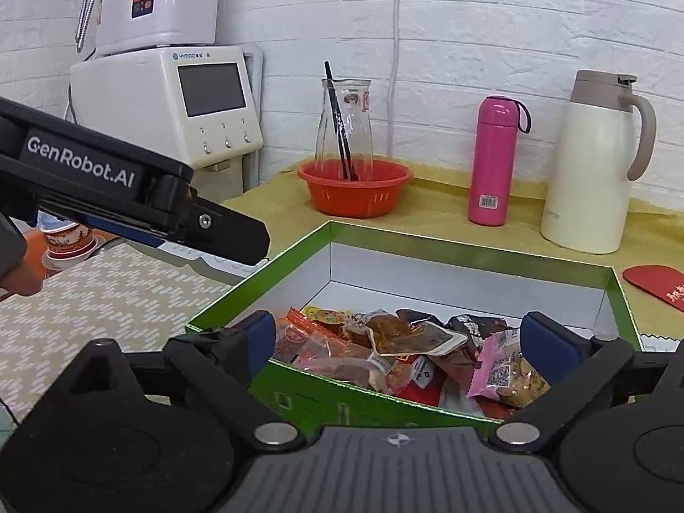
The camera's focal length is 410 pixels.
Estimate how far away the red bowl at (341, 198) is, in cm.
62.2
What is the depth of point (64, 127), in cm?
7.5
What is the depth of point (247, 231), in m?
0.148
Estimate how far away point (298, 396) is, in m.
0.202
